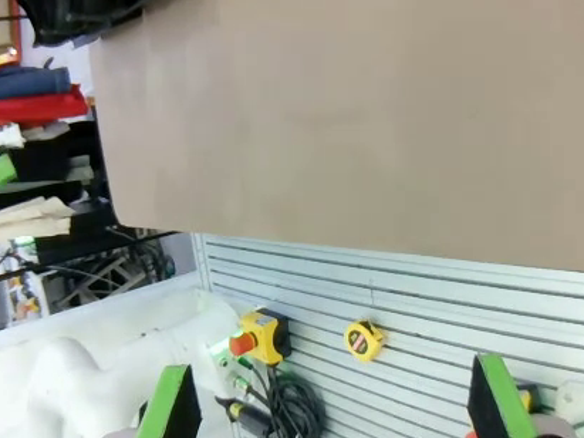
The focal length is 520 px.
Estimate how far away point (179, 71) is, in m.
0.735
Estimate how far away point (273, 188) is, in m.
0.634
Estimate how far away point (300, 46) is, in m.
0.543
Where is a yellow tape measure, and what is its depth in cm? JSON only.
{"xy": [364, 340], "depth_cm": 76.0}
